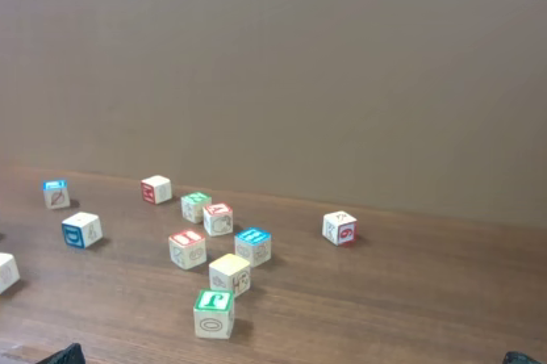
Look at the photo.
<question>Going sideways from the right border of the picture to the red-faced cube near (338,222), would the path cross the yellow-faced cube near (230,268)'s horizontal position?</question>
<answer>No</answer>
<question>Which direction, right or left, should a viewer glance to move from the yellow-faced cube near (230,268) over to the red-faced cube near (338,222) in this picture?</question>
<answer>Right</answer>
